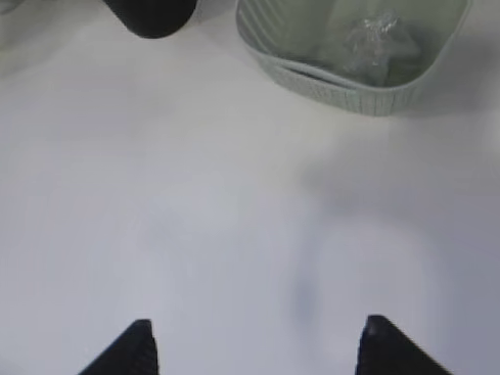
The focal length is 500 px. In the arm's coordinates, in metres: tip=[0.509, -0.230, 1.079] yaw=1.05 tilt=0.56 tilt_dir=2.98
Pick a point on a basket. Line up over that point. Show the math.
Basket: at (283, 31)
Spot straight below the gripper: (325, 290)
Error right in the picture ≈ -0.032 m
Error up in the picture ≈ 0.223 m
Picture right, in the arm's axes = (cos(yaw), sin(yaw)) = (cos(1.05), sin(1.05)) = (0.498, 0.867)
Picture up, in the arm's axes = (-sin(yaw), cos(yaw)) = (-0.867, 0.498)
Move = error right × picture right + error up × picture up = -0.032 × (0.498, 0.867) + 0.223 × (-0.867, 0.498) = (-0.209, 0.083) m
Target = tip + move = (0.509, -0.230) + (-0.209, 0.083) = (0.300, -0.147) m
Length of the move = √((-0.209)² + 0.083²) = 0.225 m
Lined up before the move (within 0.02 m)? 0.225 ≥ 0.02, so no
